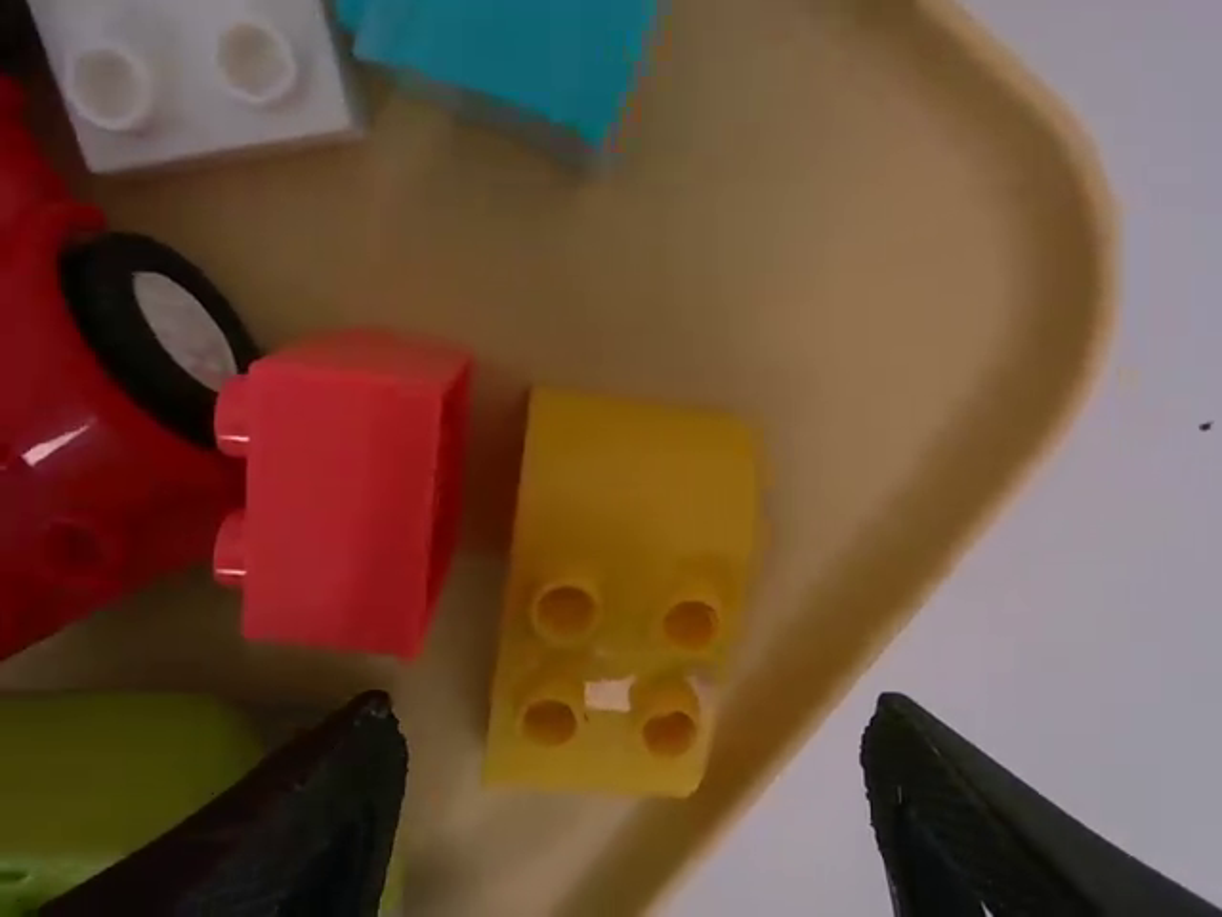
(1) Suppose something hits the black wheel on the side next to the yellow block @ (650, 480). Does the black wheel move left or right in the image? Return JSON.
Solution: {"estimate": "left"}
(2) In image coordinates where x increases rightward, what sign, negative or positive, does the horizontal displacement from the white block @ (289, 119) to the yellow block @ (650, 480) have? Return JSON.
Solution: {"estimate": "positive"}
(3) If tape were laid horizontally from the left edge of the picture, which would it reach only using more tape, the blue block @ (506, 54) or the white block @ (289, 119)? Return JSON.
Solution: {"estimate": "the blue block"}
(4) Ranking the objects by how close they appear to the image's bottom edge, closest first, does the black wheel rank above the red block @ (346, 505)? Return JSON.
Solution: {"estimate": "no"}
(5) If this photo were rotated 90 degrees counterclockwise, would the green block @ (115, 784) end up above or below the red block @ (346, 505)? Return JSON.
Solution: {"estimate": "below"}
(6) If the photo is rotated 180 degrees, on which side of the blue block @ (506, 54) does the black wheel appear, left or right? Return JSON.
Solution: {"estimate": "right"}
